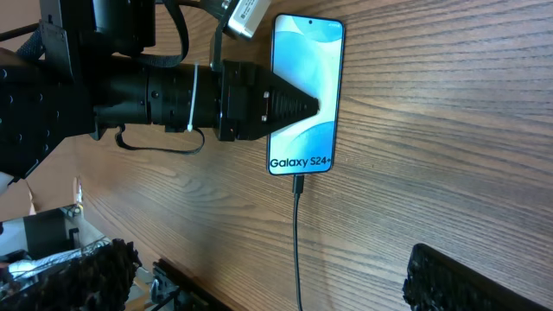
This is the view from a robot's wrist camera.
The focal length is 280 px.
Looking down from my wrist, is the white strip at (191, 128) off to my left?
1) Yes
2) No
1

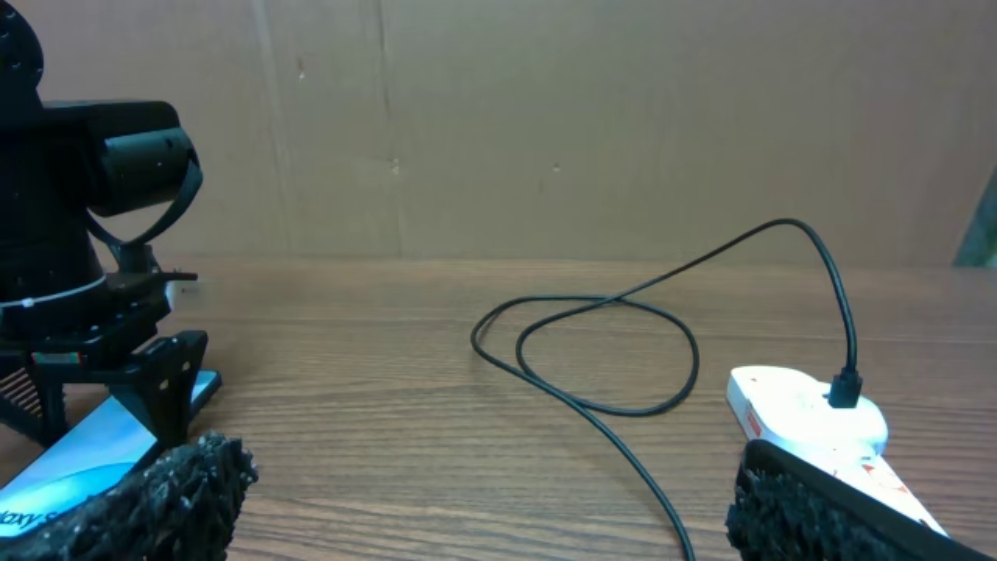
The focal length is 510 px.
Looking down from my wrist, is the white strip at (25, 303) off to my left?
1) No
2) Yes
2

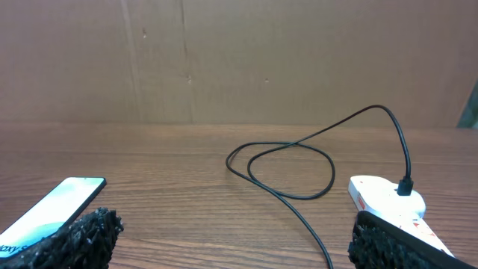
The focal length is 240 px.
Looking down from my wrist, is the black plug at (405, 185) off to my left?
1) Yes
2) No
2

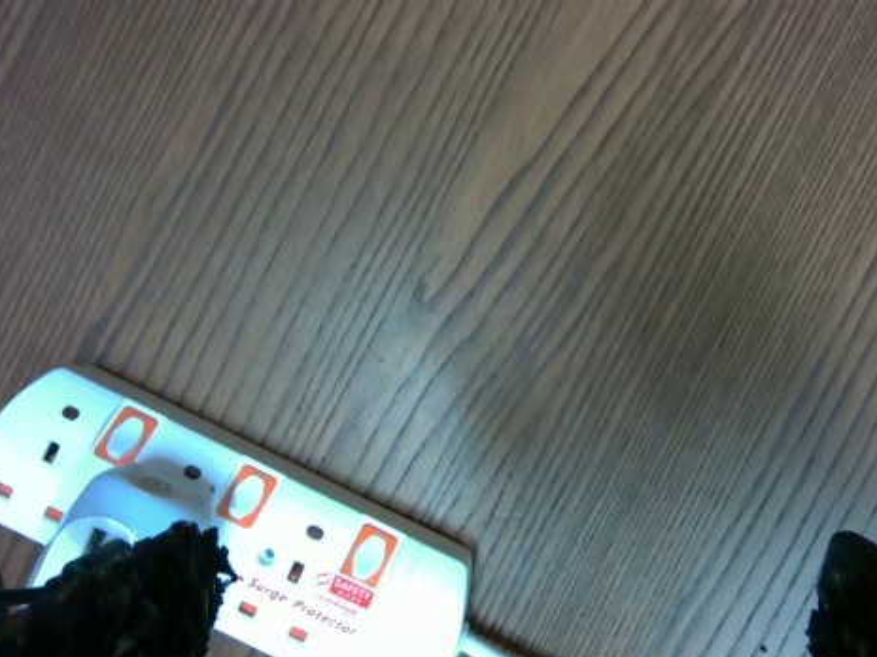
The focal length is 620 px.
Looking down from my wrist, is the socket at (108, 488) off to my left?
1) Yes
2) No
1

